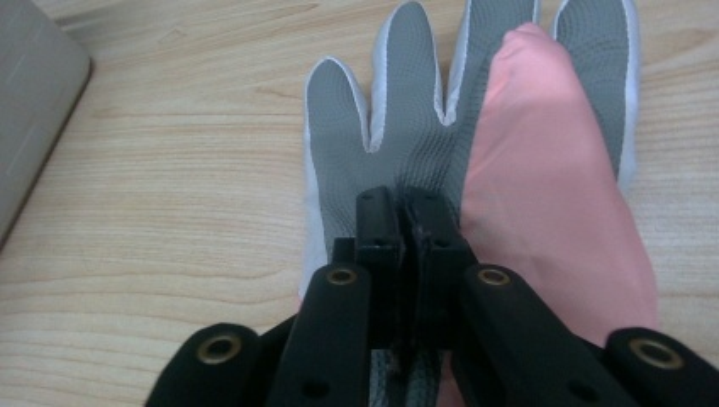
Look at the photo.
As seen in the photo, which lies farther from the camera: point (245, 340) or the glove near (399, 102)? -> The glove near (399, 102).
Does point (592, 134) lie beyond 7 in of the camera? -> No.
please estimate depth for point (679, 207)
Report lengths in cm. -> 11.3 cm.
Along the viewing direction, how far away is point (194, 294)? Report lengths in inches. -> 5.9 in.
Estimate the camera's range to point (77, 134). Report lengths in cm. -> 22.2 cm.
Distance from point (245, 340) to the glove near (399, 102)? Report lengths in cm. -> 10.0 cm.
